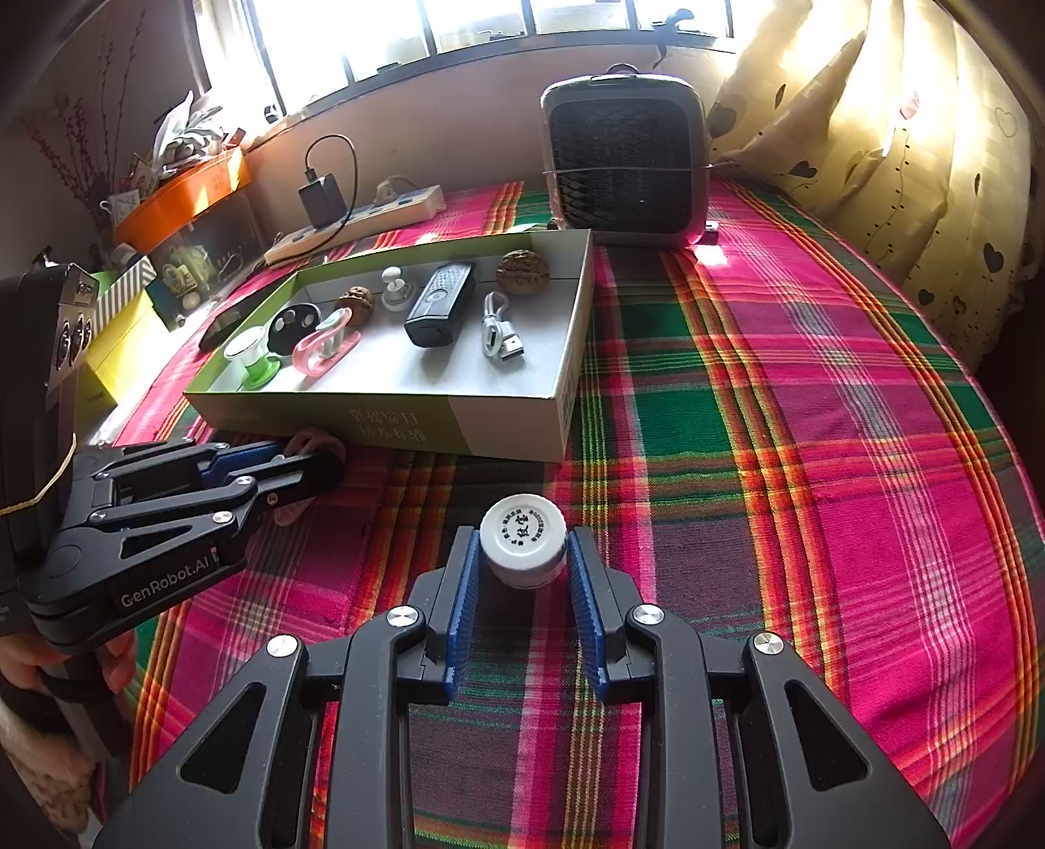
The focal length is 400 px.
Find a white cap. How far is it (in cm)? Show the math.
Location: (523, 546)
Edges: (523, 494), (523, 588)
Size in pixels = 588 - 494 = 94 px
True size ≈ 3.0 cm
Distance from the camera = focal length * true size / size in pixels = 400 * 3.0 / 94 = 12.8 cm
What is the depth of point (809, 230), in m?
0.28
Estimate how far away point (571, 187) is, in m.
0.24
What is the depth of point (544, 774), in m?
0.09
